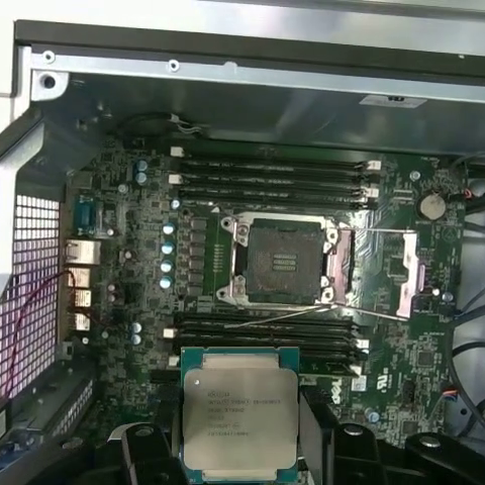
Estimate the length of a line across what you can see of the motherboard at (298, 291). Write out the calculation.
Real size ≈ 30.3 cm
Endpoints: (71, 288), (455, 294)
Size in pixels = √((455 − 71)² + (294 − 288)²) = 384 px
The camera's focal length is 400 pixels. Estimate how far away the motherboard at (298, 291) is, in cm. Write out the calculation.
Distance = focal length × real size ÷ size in pixels = 400 × 30.3 ÷ 384 = 31.6 cm
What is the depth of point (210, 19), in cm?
33.1
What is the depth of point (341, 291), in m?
0.311
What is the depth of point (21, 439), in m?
0.208
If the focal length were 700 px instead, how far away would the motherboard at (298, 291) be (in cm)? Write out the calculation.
Distance = focal length × real size ÷ size in pixels = 700 × 30.3 ÷ 384 = 55.2 cm
